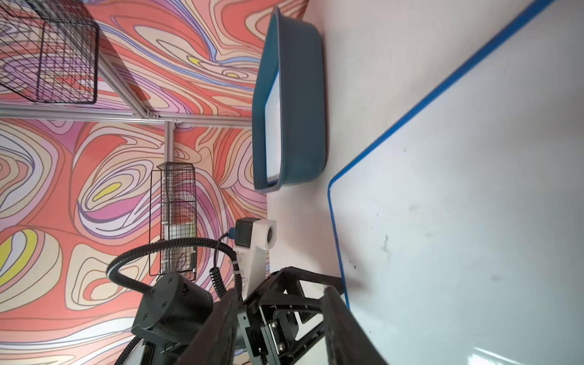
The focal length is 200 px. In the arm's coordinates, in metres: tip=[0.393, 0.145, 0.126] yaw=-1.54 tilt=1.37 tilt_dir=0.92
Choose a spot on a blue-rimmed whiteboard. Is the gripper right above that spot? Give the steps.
Blue-rimmed whiteboard: pixel (457, 203)
Where the gripper would land: (467, 284)
Offset right in the picture ≈ 0.003 m
Offset up in the picture ≈ 0.046 m
Picture right, in the arm's axes = (cos(yaw), sin(yaw)) = (cos(-1.54), sin(-1.54)) = (0.031, -1.000)
Picture up, in the arm's axes = (-sin(yaw), cos(yaw)) = (1.000, 0.031)
Move = offset right × picture right + offset up × picture up = 0.003 × (0.031, -1.000) + 0.046 × (1.000, 0.031) = (0.046, -0.002) m
Target = tip + move = (0.393, 0.145) + (0.046, -0.002) = (0.439, 0.143) m
Distance to move = √(0.046² + (-0.002)²) = 0.046 m
Lined up (within 0.02 m)? 0.046 ≥ 0.02, so no
